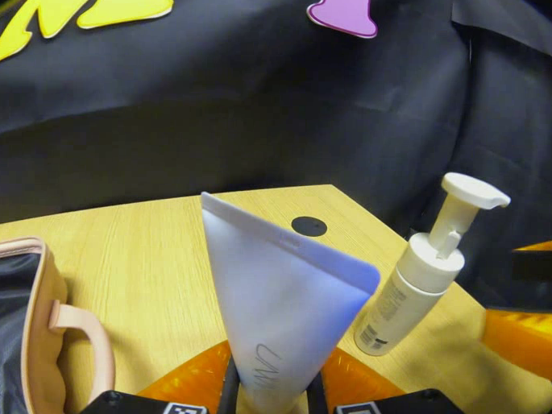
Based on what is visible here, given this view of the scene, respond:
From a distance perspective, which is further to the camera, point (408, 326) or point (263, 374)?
point (408, 326)

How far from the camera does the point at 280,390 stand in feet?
0.259

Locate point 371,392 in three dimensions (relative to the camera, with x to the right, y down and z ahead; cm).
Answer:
(3.8, 8.0, 6.9)

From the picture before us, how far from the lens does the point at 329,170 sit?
47.9 cm

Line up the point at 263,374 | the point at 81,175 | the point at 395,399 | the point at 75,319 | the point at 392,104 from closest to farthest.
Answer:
the point at 395,399 → the point at 263,374 → the point at 75,319 → the point at 81,175 → the point at 392,104

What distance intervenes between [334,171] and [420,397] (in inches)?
18.22

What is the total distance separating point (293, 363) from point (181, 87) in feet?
1.195

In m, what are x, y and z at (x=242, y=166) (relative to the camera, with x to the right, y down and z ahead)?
(-0.054, -0.076, 0.412)

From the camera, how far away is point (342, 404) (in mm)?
63

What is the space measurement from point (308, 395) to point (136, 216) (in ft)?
1.097

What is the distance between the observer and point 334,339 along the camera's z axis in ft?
0.218

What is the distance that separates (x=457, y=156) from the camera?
498 mm

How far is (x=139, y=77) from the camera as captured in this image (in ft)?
0.871

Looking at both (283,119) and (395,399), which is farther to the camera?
(283,119)

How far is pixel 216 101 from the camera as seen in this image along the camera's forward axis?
33.3 cm

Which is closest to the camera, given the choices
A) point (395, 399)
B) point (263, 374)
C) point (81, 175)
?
point (395, 399)

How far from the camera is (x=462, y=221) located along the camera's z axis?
11.9 centimetres

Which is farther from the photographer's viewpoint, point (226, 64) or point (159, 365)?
point (226, 64)

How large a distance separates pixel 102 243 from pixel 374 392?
1.062ft

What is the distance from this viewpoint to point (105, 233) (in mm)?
283

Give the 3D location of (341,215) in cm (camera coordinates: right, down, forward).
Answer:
(10.2, 1.4, 39.1)

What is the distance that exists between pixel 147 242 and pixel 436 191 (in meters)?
0.636

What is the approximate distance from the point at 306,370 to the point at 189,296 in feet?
0.562
